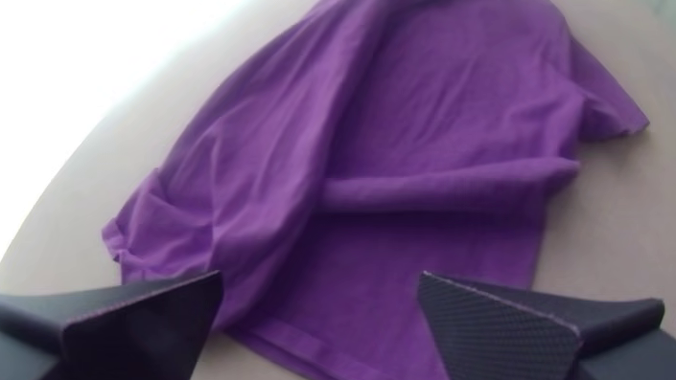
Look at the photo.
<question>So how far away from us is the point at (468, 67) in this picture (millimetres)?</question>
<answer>297 millimetres</answer>
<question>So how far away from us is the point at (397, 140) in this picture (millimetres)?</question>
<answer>268 millimetres</answer>
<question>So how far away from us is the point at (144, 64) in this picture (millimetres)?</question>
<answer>372 millimetres</answer>
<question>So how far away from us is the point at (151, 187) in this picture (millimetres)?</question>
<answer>253 millimetres</answer>
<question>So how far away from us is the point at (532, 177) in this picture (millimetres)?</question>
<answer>204 millimetres</answer>
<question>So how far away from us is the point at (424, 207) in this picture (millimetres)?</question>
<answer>226 millimetres</answer>
